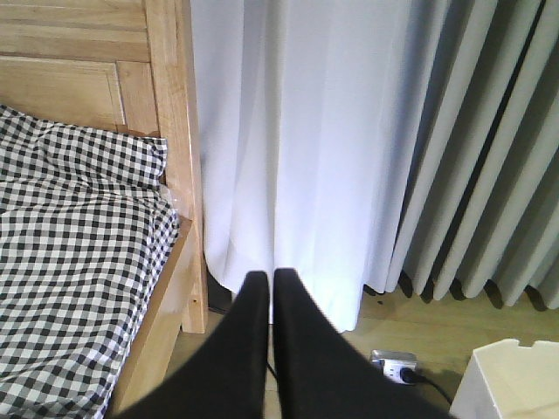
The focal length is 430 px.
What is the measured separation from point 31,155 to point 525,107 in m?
1.026

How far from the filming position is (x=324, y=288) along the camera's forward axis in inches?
43.89

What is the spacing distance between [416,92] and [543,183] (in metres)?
0.471

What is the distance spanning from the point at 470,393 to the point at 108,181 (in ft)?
2.349

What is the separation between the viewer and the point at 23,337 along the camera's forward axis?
0.570 m

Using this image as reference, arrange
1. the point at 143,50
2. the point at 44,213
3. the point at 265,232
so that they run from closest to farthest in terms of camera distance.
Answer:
the point at 44,213 → the point at 143,50 → the point at 265,232

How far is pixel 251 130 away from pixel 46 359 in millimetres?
593

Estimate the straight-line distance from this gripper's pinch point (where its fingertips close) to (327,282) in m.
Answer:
1.017

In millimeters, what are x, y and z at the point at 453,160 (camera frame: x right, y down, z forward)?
(464, -78, 1101)

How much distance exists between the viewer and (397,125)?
101.6cm

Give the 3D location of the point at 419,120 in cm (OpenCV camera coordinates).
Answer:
(34.3, -16.1, 99.7)

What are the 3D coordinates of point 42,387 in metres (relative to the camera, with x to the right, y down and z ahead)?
(-0.269, 0.232, 0.514)

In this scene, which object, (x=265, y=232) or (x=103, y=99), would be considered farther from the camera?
(x=265, y=232)

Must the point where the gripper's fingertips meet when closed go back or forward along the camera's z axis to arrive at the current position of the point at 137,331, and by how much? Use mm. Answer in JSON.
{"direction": "forward", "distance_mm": 572}

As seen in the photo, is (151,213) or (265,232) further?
(265,232)

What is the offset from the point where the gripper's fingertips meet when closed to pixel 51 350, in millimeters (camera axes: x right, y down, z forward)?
(-282, 175, 439)

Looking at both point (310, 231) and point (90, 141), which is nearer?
point (90, 141)

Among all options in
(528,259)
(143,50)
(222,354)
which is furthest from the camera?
(528,259)

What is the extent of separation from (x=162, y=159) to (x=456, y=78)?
2.141 ft

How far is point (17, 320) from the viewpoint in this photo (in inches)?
23.30

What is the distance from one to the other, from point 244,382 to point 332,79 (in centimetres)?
86.6

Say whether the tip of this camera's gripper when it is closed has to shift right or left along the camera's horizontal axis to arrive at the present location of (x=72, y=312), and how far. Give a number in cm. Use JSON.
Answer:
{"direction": "left", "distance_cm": 27.8}

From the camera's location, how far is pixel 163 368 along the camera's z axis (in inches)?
32.99

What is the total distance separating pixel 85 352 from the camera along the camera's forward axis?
1.856 ft

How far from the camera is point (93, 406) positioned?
52.7cm

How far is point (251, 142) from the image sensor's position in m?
0.973

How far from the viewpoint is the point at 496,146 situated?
1.013 metres
